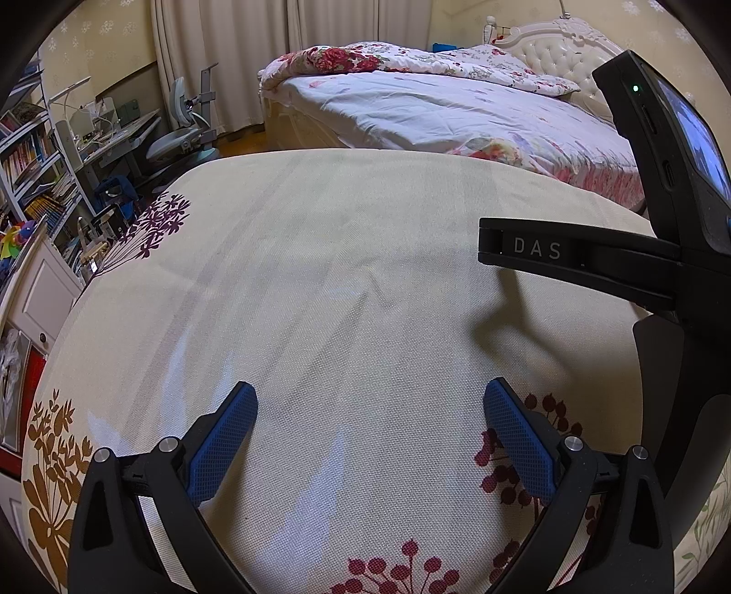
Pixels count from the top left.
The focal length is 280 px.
The z-distance from the camera to pixel 155,155 is 119 centimetres.
In camera coordinates, pixel 444,83 has a depth of 62 centimetres.
The depth of pixel 271,106 minus the depth of pixel 345,99 comes out to 73 centimetres.
The estimated depth of pixel 448,320 from the camera is 13 centimetres.
The range from the camera to pixel 405,96 is 44 centimetres.
As the crow flies, pixel 345,99 to pixel 405,96 is 14 centimetres.
Pixel 205,173 sits 24 centimetres from the camera.
The real-world distance between pixel 205,173 and pixel 448,320 is approximately 29 centimetres.
